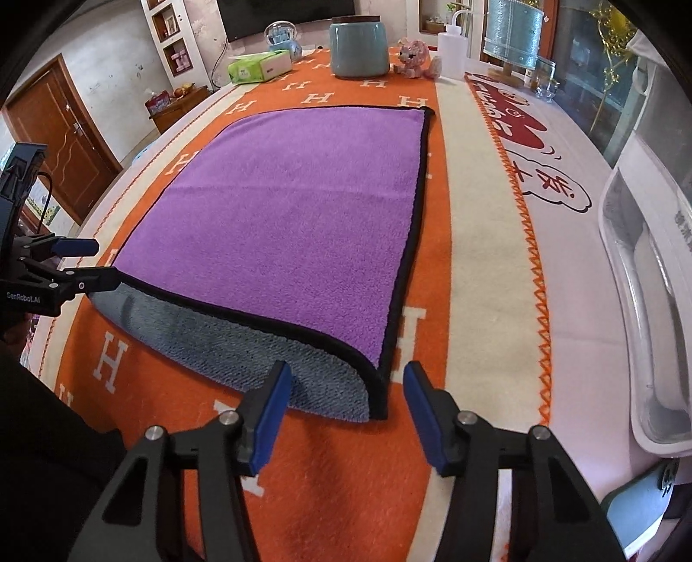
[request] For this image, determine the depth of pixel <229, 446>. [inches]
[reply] The depth is 2.5 inches.
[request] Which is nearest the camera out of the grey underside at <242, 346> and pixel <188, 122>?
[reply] Looks like the grey underside at <242, 346>.
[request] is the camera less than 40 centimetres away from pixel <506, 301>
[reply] yep
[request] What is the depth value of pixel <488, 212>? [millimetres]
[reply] The camera is 189 millimetres from pixel <488, 212>.
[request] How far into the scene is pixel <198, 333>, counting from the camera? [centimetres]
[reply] About 14.5 centimetres.
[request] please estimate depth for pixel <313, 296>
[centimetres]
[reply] The depth is 16.1 centimetres.
